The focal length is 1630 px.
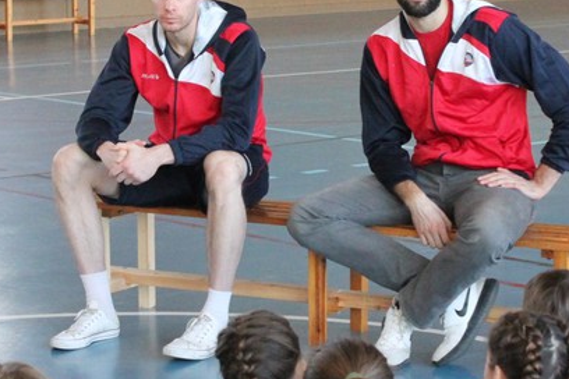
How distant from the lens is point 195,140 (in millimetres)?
6121

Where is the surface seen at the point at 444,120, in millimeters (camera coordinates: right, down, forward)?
(586, -253, 5979)

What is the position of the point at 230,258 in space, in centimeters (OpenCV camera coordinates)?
(-20, 25, 599)

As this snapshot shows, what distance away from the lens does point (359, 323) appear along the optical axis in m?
6.26

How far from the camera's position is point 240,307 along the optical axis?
6651mm

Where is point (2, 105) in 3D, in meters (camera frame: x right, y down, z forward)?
(-2.21, -0.66, 12.78)

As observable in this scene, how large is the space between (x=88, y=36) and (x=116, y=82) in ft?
42.7

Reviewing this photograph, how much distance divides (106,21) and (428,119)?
593 inches

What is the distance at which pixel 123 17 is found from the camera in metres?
20.9

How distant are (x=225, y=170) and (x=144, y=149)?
0.31 meters

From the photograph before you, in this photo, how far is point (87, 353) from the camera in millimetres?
5977

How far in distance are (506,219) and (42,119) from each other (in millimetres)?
6799

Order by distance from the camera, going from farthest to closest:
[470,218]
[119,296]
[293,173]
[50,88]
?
1. [50,88]
2. [293,173]
3. [119,296]
4. [470,218]

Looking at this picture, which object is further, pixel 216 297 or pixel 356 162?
pixel 356 162

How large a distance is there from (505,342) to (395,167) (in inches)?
104

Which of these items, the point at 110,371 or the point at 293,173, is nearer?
the point at 110,371

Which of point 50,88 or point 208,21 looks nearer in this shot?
point 208,21

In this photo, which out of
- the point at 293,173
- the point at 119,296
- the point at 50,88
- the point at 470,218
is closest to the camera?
the point at 470,218

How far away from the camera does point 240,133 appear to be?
619cm

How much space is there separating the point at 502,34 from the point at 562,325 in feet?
8.45

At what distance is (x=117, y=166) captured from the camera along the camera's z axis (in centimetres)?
603

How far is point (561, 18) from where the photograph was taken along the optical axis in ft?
67.3

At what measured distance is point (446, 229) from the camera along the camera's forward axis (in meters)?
5.83
